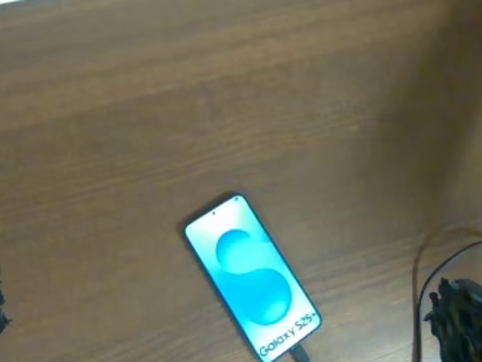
The phone located at column 276, row 316: lateral and vertical shift needed to align the TCP, in centimeters? Reply in plain English.
In its own frame, the gripper should go toward the phone located at column 276, row 316 by 4.9 centimeters to the right and 30.0 centimeters down.

How much more forward travel do the fingers need to be level with the phone located at column 276, row 316, in centimeters? Reply in plain English.
Depth-wise, along the approach, the phone located at column 276, row 316 lies in front of the fingers by 27.2 centimeters.

